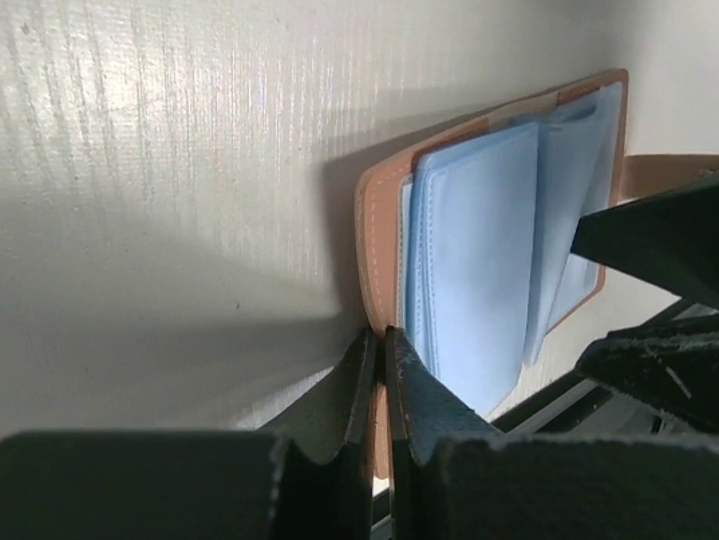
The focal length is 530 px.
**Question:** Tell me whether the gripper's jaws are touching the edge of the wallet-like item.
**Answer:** Yes, the jaw tips meet at its edge.

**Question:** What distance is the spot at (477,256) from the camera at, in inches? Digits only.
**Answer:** 6.1

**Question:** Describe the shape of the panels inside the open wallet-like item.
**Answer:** They are flat and roughly rectangular with rounded corners.

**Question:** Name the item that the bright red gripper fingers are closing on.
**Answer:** The fingers are black, not red; they're on a wallet-like item.

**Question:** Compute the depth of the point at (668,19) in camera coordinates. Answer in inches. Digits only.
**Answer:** 8.8

